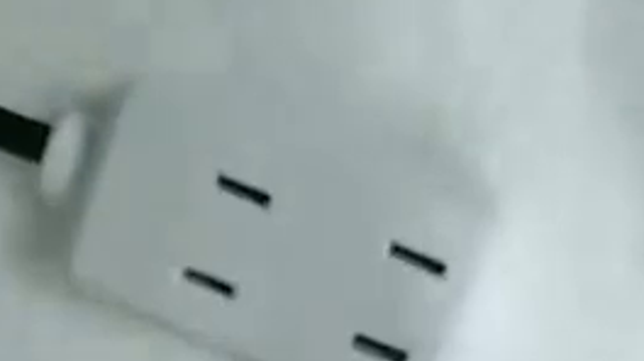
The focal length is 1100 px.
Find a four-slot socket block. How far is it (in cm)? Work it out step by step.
Position in the image: (276, 254)
Endpoints: (93, 148), (461, 293)
Size in the image = sqrt((461 - 93)^2 + (293 - 148)^2) = 396 px
Real size ≈ 5.6 cm
Depth = focal length * real size / size in the image = 1100 * 5.6 / 396 = 15.6 cm
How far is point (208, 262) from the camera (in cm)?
16.0
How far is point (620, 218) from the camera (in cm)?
15.4
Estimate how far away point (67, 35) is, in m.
0.156
